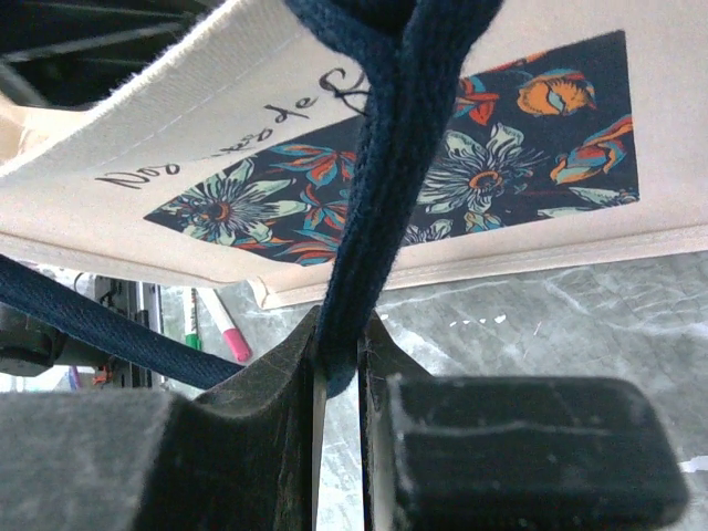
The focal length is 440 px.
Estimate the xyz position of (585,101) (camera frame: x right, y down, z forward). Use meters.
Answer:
(0.074, -0.054, 0.144)

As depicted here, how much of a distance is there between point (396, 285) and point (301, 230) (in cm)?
8.2

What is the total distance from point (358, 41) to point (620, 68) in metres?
0.092

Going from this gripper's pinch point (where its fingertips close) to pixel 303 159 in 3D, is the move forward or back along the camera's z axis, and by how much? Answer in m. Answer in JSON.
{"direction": "forward", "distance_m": 0.042}

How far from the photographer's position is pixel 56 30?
0.111 m

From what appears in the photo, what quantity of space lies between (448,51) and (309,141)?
4.18 inches

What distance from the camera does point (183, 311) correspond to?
44.2 centimetres

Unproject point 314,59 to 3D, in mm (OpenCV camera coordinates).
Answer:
(-14, -58, 123)

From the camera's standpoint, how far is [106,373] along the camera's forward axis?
1.519ft

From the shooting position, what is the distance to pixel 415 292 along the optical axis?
304 millimetres

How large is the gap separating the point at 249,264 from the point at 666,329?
256 mm

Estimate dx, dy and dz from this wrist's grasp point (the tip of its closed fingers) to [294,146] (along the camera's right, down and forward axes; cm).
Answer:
(-2.5, -6.5, 3.1)

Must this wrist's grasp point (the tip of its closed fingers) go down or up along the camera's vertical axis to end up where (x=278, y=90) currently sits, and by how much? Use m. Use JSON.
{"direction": "up", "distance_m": 0.070}

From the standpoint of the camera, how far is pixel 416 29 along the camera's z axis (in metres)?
0.077

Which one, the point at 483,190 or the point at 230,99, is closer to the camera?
the point at 230,99

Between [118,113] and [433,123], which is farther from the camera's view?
[118,113]

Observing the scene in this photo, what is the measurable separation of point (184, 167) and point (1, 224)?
0.286 feet

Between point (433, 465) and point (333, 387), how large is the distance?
95 mm

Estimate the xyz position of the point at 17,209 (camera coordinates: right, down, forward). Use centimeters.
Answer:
(-15.0, -2.3, 18.7)

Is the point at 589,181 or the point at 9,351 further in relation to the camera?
the point at 9,351

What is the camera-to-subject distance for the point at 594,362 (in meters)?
0.234

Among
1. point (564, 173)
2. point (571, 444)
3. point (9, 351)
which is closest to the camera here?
point (571, 444)

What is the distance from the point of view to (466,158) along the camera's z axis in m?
0.183

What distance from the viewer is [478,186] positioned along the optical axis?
20.5 centimetres

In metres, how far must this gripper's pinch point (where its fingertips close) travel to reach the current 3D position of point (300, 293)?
0.216

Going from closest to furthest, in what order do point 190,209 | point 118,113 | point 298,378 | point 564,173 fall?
1. point 298,378
2. point 118,113
3. point 564,173
4. point 190,209

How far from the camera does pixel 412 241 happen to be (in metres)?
0.273
